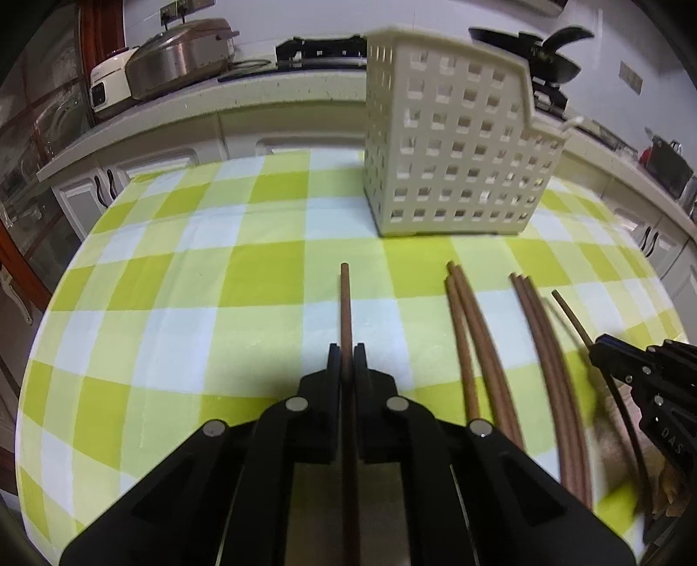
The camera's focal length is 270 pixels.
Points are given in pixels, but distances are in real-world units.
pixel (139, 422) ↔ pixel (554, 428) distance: 242 millimeters
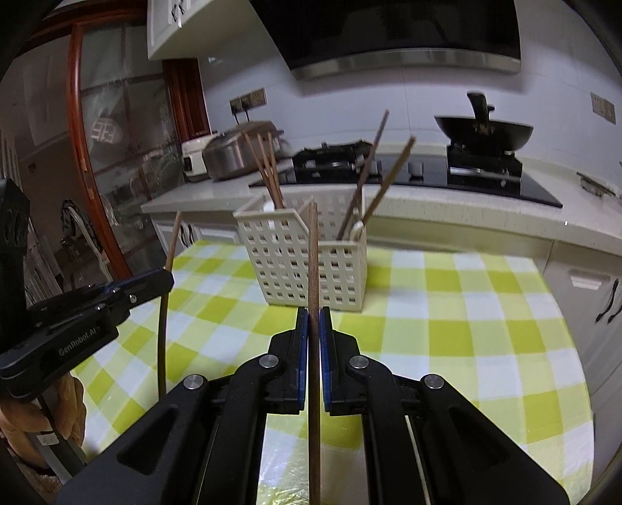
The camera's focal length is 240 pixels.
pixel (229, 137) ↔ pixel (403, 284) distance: 817 millimeters
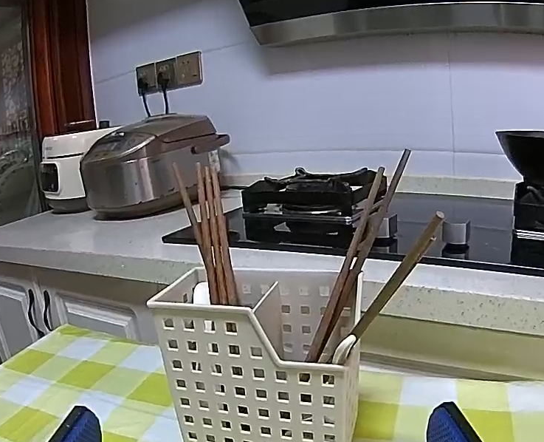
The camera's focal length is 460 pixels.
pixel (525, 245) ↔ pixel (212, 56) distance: 974 millimeters
